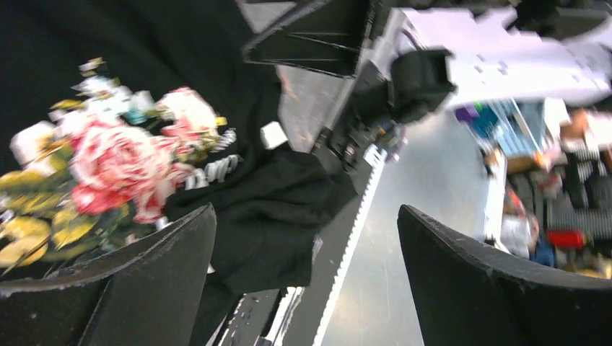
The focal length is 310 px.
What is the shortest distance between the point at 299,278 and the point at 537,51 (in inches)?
16.24

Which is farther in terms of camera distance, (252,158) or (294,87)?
(294,87)

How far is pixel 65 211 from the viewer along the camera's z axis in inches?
9.77

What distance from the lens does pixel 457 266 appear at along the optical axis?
0.089 m

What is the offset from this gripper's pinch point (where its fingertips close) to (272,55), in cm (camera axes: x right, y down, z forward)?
(-2.5, -10.3, 7.2)

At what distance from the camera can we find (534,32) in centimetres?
24.6

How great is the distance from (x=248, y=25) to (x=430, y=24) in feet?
1.468

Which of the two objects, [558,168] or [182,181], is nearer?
[182,181]

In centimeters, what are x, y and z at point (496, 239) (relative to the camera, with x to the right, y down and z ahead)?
(43.5, 15.3, 72.4)

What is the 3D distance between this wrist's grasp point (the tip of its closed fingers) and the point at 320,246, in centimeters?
27.3

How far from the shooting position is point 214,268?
0.291 meters

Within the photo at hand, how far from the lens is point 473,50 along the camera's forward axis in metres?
0.402

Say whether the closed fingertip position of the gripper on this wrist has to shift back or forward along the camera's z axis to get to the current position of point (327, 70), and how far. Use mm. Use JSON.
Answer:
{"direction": "forward", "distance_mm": 80}

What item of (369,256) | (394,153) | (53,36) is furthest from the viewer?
(394,153)

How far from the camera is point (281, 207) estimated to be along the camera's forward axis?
0.320m

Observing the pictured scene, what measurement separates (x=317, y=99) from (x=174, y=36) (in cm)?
20.3

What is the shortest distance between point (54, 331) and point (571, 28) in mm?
337

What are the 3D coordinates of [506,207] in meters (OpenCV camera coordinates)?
(0.744, 0.126, 1.177)

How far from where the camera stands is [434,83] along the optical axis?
1.275ft

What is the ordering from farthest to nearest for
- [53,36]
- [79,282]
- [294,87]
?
[294,87] > [53,36] > [79,282]

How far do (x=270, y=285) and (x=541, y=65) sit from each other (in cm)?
42.7

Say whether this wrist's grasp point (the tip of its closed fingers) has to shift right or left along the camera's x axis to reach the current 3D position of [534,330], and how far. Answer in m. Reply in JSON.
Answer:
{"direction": "right", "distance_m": 0.045}

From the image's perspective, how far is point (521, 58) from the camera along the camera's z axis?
390mm

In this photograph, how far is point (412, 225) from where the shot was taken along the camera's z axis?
129 mm

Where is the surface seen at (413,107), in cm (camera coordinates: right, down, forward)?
(13.3, -8.6, 40.2)

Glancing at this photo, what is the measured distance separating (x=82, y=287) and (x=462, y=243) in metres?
0.098

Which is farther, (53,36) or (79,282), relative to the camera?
(53,36)
